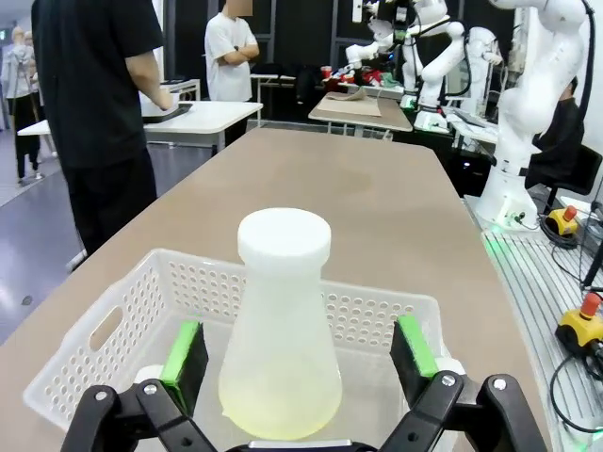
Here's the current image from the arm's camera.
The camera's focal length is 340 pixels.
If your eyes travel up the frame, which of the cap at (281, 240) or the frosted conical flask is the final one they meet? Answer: the cap
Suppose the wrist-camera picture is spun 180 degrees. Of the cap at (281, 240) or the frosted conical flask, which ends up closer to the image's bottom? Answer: the cap
